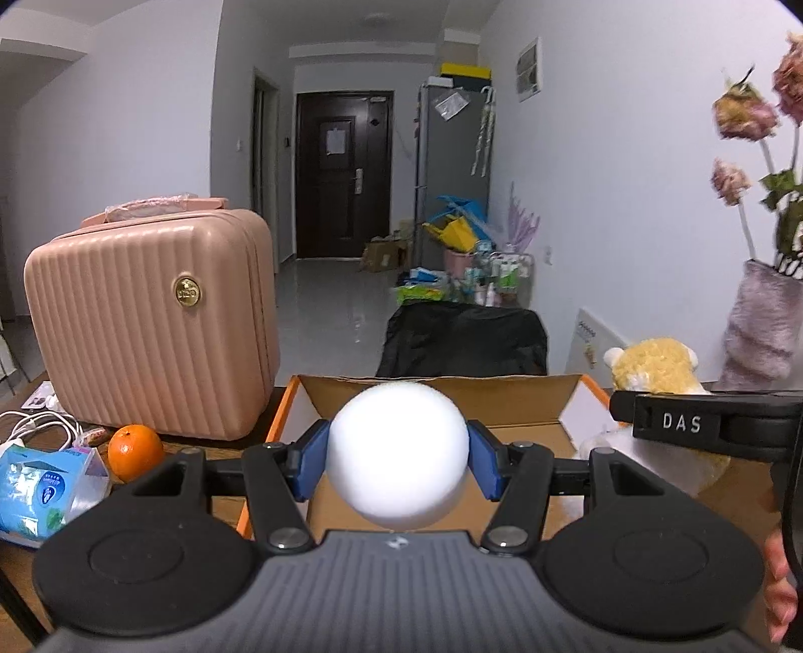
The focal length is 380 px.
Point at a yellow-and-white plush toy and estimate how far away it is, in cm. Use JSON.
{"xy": [662, 363], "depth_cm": 17.5}
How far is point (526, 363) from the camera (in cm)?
108.5
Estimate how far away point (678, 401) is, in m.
0.11
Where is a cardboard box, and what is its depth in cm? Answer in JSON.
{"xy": [553, 411], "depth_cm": 41.2}
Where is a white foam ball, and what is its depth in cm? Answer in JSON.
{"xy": [397, 456], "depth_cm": 11.8}
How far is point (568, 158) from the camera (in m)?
1.37
